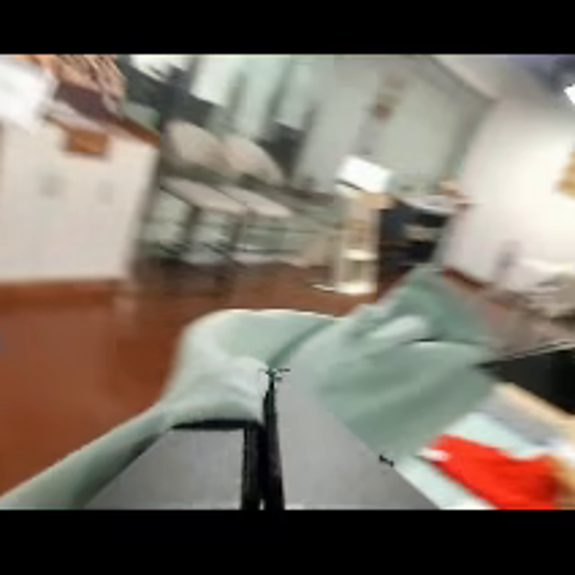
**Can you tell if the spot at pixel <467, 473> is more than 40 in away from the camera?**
yes

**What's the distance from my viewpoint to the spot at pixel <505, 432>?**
1.936 m or so.

